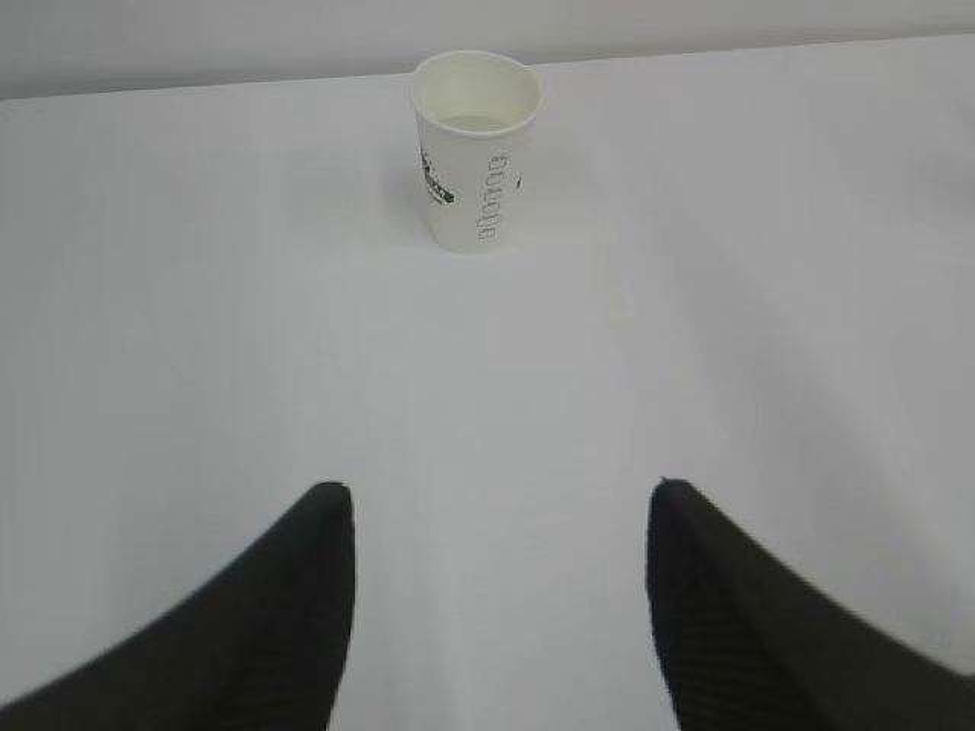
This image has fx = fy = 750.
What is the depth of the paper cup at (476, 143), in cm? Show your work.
Physical span: about 13.3 cm
Opposite edges: (476, 52), (476, 252)
Span in the image = 252 - 52 = 200 px
Depth = focal length * physical span / span in the image = 750 * 13.3 / 200 = 49.9 cm
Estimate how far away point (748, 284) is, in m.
0.533
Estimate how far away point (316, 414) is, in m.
0.446
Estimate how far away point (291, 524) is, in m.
0.100
